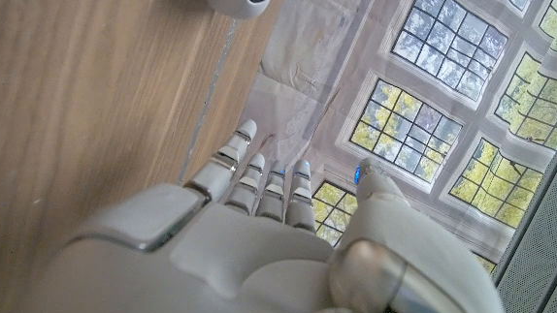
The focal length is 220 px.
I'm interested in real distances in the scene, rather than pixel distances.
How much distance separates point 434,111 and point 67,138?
0.698 m

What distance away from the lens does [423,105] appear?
562mm

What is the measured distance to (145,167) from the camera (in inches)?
8.95

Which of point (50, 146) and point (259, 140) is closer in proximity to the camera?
point (50, 146)

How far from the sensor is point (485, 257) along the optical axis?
0.651m

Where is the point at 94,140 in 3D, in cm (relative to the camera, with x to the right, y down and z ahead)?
(-12.8, -1.0, 15.4)

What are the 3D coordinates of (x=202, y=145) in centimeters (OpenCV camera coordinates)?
(-12.9, -1.6, 37.1)

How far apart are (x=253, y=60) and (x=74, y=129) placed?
401 millimetres

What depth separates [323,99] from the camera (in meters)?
0.563

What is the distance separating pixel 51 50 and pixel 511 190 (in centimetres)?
97.5

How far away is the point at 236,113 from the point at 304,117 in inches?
6.90

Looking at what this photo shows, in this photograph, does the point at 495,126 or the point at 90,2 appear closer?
the point at 90,2

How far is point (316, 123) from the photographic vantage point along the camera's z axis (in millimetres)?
567

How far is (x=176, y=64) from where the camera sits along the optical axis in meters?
0.214

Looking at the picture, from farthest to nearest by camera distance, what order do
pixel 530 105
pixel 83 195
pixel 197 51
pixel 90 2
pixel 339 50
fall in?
pixel 530 105
pixel 339 50
pixel 197 51
pixel 83 195
pixel 90 2

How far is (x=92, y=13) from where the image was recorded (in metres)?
0.123

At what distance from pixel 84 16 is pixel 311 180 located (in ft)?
1.691

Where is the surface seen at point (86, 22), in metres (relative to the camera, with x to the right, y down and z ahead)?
(-0.102, -0.066, 0.121)

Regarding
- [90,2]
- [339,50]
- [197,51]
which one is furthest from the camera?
[339,50]

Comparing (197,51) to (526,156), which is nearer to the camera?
(197,51)

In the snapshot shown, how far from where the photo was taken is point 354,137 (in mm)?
568

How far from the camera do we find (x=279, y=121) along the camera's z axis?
0.569m

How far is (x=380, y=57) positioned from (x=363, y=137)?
188 millimetres
